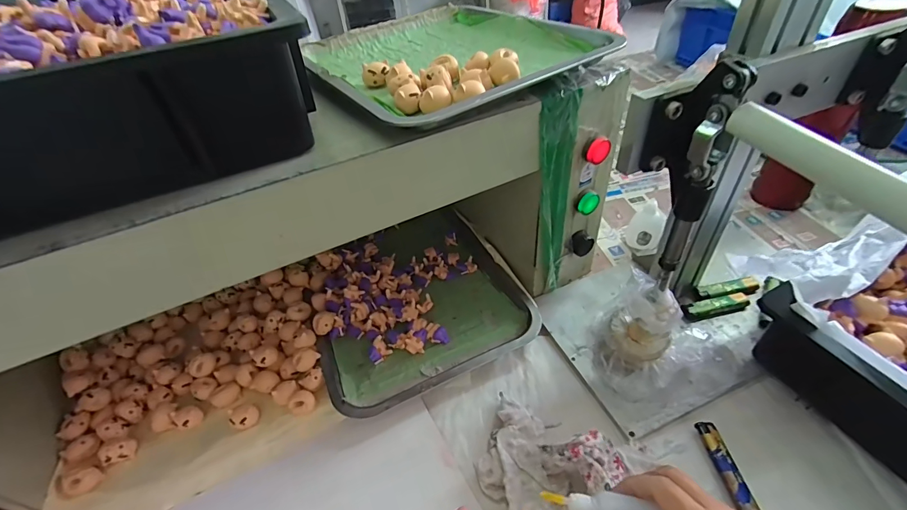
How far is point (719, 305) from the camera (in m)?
0.480
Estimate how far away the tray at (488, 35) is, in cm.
43.1
